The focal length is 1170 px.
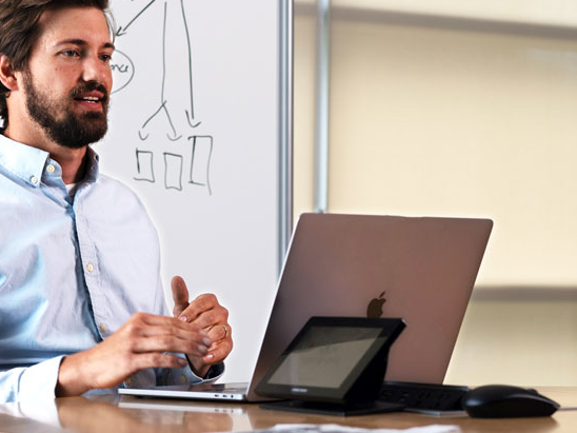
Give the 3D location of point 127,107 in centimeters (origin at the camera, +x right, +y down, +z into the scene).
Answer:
(-38, -26, 280)

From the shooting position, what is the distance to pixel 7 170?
182 centimetres

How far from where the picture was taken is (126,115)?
9.17ft

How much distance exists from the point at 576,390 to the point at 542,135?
2.36 metres

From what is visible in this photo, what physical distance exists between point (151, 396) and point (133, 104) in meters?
1.59

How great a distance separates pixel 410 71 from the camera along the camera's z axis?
354 centimetres

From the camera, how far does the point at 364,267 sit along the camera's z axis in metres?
1.26

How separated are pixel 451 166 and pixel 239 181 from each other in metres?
0.94

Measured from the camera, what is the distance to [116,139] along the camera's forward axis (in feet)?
9.12

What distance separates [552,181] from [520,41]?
0.45 metres

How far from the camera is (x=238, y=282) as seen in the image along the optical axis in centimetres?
286

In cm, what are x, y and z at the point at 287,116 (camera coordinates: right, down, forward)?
(0, -25, 295)

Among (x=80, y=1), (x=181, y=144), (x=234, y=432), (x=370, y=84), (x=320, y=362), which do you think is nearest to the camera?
(x=234, y=432)

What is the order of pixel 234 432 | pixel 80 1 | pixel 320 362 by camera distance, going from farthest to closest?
pixel 80 1 → pixel 320 362 → pixel 234 432

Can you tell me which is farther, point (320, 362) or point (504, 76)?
point (504, 76)

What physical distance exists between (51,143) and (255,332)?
110 centimetres

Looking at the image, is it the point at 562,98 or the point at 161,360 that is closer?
the point at 161,360

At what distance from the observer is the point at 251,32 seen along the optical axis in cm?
291

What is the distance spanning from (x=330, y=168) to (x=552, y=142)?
0.79 m

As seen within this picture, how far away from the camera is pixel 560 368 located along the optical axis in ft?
12.3

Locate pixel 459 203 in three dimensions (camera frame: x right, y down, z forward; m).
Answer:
(0.52, -0.04, 3.59)

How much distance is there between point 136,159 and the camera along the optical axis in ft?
9.17
